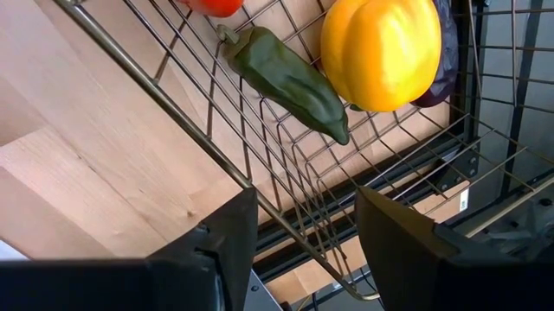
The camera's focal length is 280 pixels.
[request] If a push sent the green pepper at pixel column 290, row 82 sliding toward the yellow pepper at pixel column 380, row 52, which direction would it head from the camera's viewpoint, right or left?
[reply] Right.
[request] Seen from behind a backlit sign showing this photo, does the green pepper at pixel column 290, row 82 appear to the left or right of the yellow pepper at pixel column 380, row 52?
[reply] Right.
